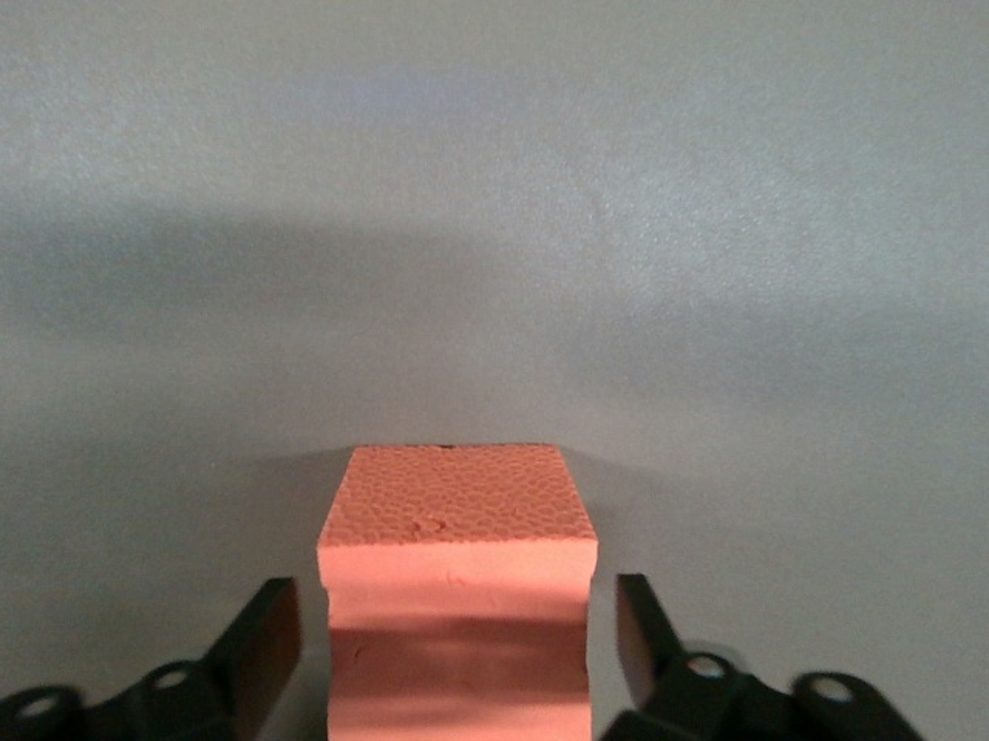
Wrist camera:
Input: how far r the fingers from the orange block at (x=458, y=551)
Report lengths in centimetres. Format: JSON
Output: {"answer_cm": 4.8}
